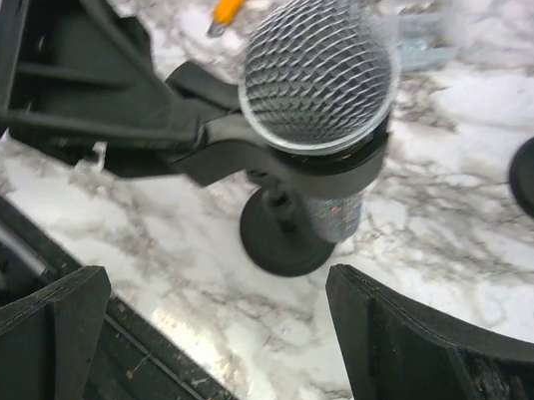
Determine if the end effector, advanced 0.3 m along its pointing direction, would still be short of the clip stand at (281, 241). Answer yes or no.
No.
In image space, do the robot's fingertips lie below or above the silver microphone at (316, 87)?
Below.
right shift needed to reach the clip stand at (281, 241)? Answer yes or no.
Yes.
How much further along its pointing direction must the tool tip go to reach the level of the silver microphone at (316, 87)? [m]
Approximately 0.059 m.
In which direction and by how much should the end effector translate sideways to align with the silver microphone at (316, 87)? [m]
Right 0.040 m.
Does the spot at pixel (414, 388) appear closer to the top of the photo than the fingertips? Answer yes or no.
No.
